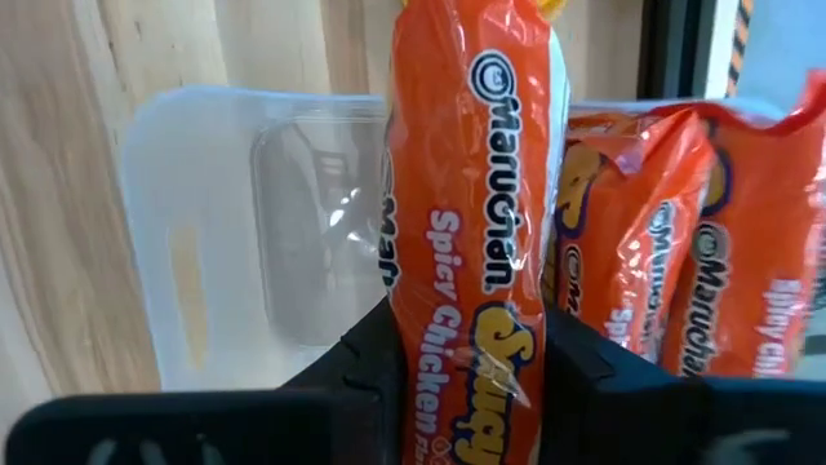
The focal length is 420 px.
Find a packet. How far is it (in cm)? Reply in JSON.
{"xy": [480, 85], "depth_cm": 6.7}
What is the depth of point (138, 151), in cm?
18.7
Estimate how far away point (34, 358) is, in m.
0.212
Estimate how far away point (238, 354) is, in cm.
22.2
